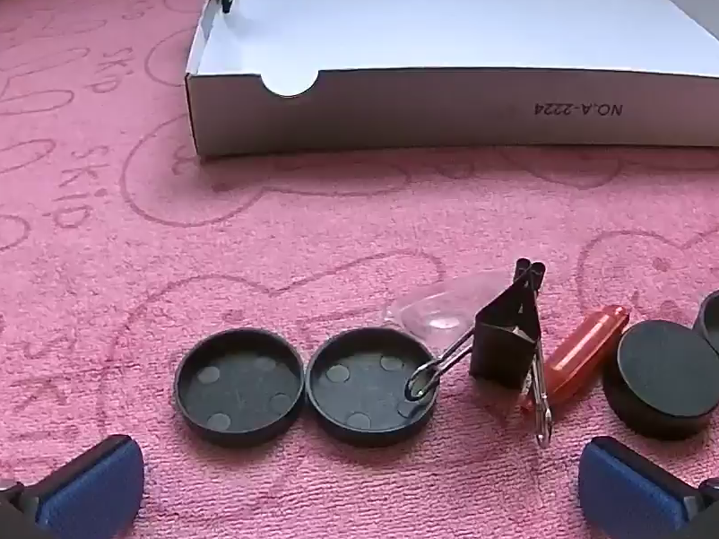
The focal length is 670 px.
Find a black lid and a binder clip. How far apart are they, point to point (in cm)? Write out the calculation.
Black lid: at (241, 383), depth ≈ 17.3 cm
Binder clip: at (500, 346), depth ≈ 16.1 cm
Gap across the image ≈ 6.6 cm
Depth gap = 17.3 − 16.1 = 1.2 cm
Distance = √(gap across the image² + depth gap²) = √(6.6² + 1.2²) = 6.7 cm
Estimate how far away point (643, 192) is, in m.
0.241
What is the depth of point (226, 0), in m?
0.328
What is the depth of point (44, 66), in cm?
33.2
